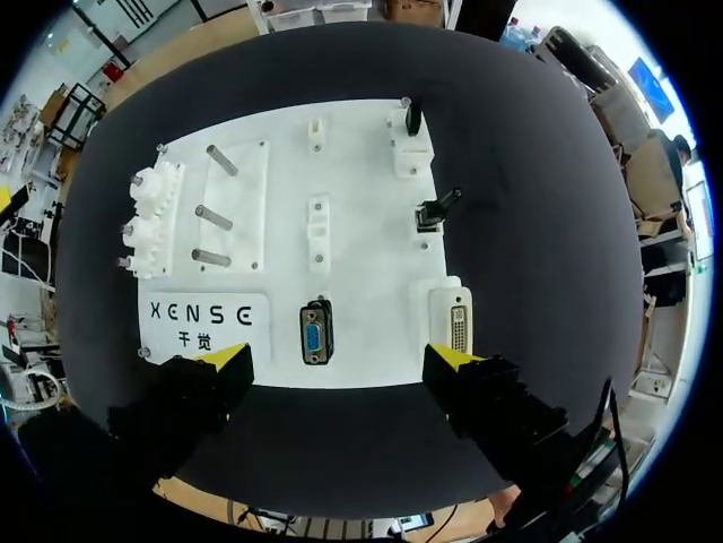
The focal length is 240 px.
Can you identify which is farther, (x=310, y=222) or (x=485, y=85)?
(x=485, y=85)

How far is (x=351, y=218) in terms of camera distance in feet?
0.589

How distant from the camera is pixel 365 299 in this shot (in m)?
0.172

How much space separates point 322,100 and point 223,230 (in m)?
0.162

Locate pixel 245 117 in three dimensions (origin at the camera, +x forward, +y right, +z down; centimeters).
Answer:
(19.7, -10.6, -15.3)

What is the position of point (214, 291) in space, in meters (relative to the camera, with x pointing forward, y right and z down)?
(0.176, -0.111, 0.022)

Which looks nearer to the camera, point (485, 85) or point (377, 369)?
point (377, 369)

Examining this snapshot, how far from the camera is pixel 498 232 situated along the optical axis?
0.181m

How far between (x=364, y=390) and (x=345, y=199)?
15.0 cm

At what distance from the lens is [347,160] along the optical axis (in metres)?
0.185

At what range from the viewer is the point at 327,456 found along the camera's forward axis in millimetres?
162

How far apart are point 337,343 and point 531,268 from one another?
0.187 meters

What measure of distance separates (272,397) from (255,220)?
0.146 metres

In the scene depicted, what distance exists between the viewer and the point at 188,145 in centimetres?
19.8

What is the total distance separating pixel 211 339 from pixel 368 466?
180 millimetres

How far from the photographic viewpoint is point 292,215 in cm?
18.1

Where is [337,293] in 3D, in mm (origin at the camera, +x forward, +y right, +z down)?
(174, -8, 21)

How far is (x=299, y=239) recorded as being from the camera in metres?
0.179

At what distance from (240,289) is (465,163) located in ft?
0.742

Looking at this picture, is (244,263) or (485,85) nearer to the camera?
(244,263)

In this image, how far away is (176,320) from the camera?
0.173 m
